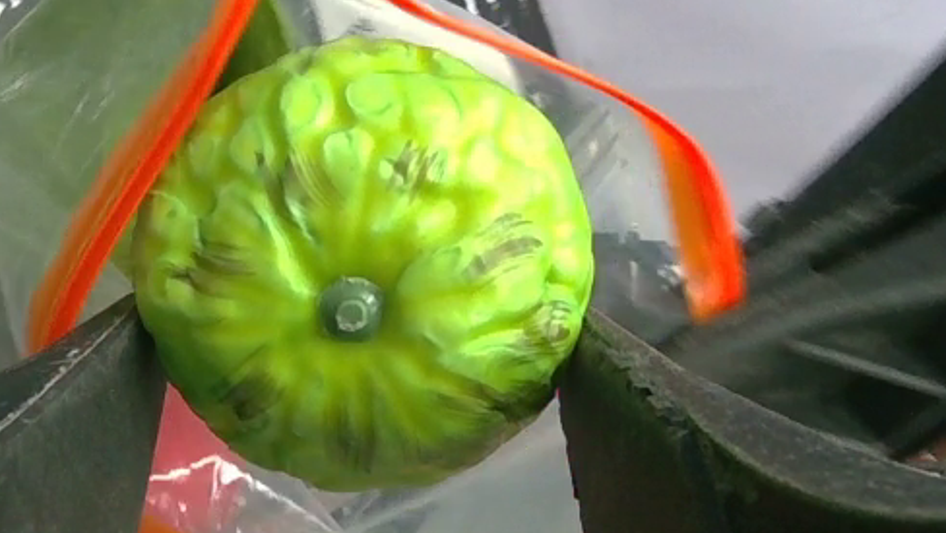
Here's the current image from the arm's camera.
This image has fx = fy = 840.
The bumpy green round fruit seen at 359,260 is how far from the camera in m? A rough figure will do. The bumpy green round fruit seen at 359,260 sits about 0.11m away.
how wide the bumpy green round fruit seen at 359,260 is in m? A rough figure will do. I'd estimate 0.06m.
